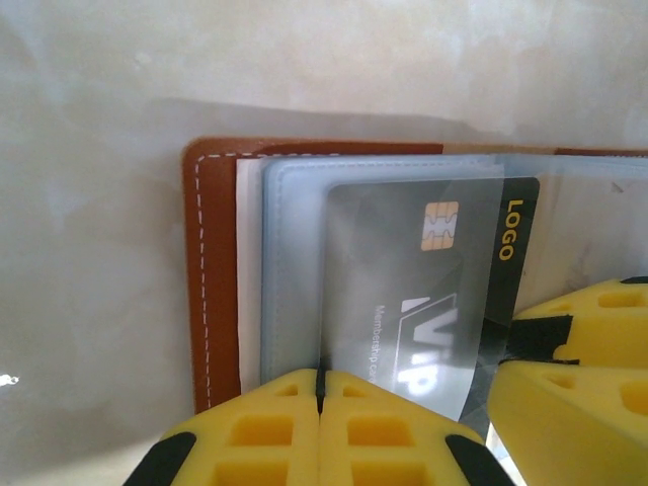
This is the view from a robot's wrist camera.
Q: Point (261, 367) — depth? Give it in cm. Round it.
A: 9 cm
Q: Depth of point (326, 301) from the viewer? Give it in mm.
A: 84 mm
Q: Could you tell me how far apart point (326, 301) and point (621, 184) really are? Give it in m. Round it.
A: 0.09 m
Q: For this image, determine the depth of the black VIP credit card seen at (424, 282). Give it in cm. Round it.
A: 9 cm
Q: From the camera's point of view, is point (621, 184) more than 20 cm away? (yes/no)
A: no
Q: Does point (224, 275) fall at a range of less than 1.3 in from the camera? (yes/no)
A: no
